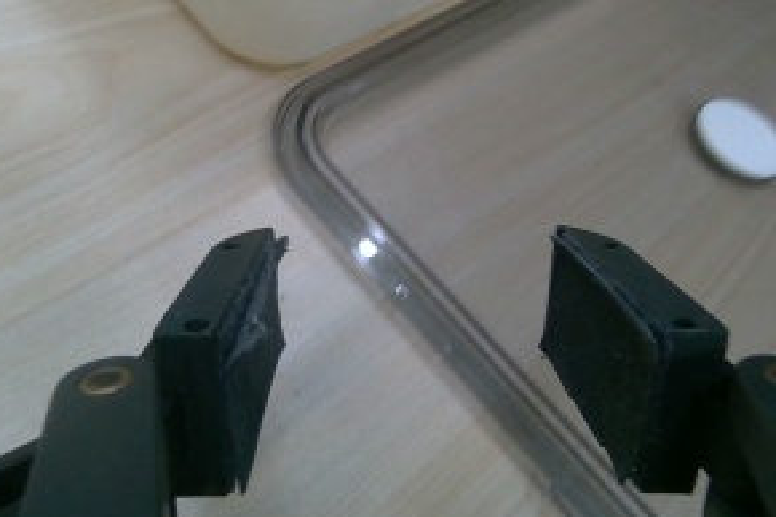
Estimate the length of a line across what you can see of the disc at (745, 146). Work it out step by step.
True span ≈ 3.6 cm
Edges: (703, 104), (775, 176)
Span in the image = √((775 - 703)² + (176 - 104)²) = 102 px
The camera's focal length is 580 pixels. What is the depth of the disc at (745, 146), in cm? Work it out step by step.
Depth = focal length × true span / span in the image = 580 × 3.6 / 102 = 20.5 cm
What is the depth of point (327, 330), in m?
0.149
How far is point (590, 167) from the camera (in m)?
0.197
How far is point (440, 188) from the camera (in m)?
0.179
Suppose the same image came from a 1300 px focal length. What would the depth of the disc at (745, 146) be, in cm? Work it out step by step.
Depth = focal length × true span / span in the image = 1300 × 3.6 / 102 = 45.9 cm
